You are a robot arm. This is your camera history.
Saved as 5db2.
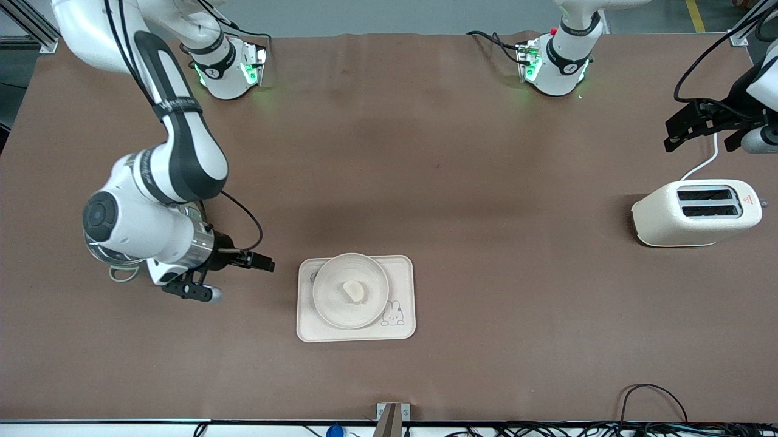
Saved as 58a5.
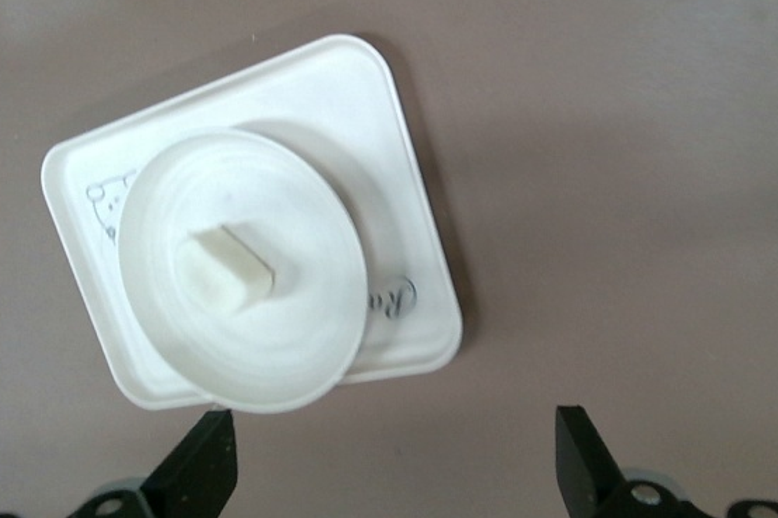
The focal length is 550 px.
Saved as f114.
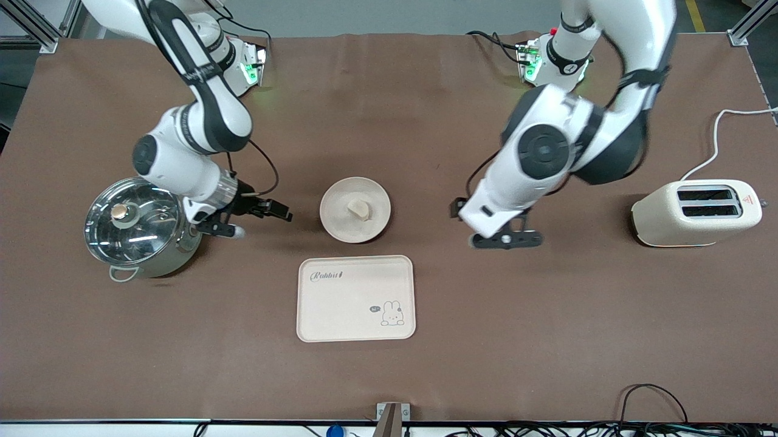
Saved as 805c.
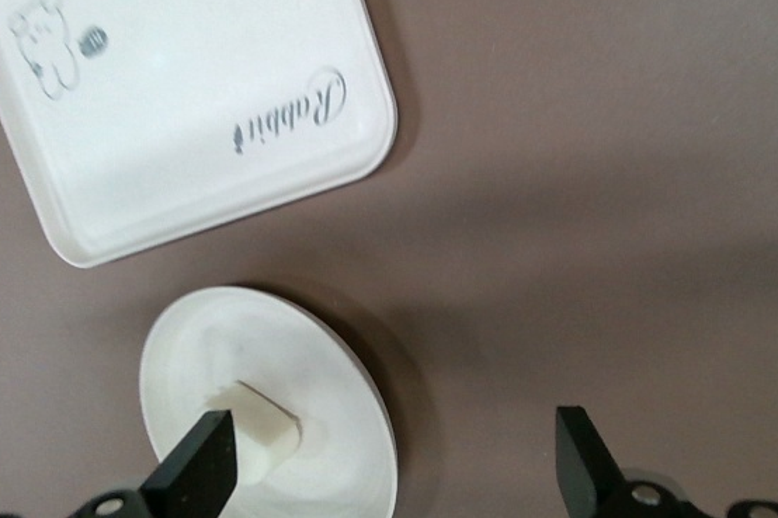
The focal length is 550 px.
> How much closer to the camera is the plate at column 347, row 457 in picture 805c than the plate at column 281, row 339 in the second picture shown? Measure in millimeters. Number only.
59
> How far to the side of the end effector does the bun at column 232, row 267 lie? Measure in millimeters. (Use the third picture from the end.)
left 118
